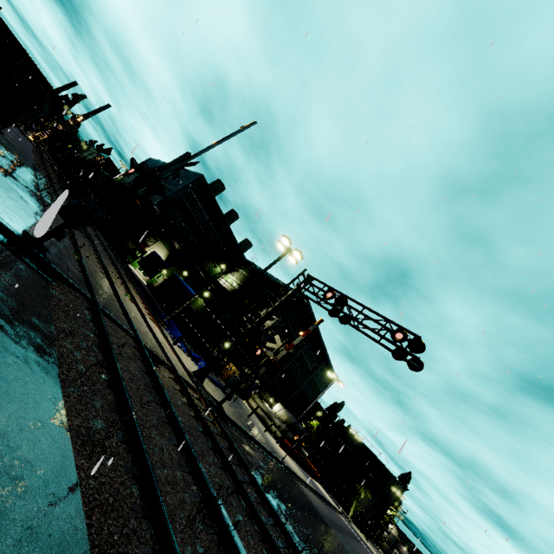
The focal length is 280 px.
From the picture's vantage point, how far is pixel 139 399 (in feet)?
21.6

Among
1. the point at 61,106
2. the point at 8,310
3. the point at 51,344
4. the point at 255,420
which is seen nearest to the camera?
the point at 8,310

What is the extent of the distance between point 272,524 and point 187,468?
4.50m

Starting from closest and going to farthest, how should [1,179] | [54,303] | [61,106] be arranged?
[54,303] → [1,179] → [61,106]

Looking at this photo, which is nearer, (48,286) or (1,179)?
(48,286)

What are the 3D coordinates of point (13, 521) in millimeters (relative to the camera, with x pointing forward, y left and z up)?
(2457, 2338, -2169)

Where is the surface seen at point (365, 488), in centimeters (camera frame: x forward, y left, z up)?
(5697, -1825, -4353)

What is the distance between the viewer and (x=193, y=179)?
3844 cm

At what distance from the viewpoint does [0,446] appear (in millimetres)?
2861

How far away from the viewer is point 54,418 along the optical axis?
3832 mm

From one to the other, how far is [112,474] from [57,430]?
977 millimetres

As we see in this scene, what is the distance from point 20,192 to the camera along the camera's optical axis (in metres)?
11.9

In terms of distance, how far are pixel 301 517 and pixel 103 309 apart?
14134 millimetres

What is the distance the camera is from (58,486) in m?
3.12

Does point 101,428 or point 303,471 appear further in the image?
point 303,471

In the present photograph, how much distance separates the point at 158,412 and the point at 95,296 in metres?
4.19

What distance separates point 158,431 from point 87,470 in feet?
9.04

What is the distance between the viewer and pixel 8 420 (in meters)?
3.17

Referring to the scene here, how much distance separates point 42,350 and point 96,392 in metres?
1.17

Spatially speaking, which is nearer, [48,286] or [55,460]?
[55,460]

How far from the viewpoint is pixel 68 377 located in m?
4.82

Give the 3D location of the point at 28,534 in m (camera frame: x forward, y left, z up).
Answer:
(2.48, 2.23, -2.31)

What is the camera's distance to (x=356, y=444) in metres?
61.4
